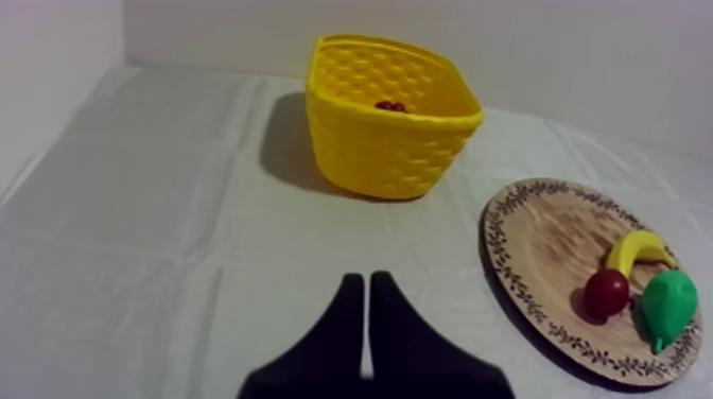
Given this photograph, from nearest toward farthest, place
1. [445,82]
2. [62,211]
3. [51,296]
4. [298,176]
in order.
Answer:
[51,296], [62,211], [298,176], [445,82]

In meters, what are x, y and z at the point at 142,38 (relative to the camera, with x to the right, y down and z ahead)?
(-0.369, -0.284, 0.599)

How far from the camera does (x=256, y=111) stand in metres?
0.559

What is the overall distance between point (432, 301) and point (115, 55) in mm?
633

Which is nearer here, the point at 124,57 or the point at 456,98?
the point at 456,98

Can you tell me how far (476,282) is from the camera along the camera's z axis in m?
0.386

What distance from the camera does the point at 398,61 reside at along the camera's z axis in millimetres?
570

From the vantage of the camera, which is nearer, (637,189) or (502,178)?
(502,178)

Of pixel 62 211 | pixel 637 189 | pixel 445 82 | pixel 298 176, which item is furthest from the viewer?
pixel 637 189

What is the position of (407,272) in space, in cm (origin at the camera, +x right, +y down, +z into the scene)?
(4.9, 6.5, 38.2)

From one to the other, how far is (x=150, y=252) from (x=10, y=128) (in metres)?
0.247

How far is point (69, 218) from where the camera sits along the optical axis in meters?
0.346

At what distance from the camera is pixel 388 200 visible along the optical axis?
18.15 inches

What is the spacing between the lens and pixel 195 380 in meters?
0.260

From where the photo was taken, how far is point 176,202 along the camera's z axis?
39.6cm

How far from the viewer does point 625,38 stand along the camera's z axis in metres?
0.637

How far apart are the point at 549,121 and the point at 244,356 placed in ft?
2.326

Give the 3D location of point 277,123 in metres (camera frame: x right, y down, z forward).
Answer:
(-0.107, -0.108, 0.545)

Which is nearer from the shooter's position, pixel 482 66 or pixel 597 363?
pixel 597 363

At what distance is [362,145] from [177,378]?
0.271 meters

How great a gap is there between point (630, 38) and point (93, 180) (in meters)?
0.929

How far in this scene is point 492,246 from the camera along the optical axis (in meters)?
0.415

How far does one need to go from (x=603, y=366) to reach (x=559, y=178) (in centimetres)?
33.8
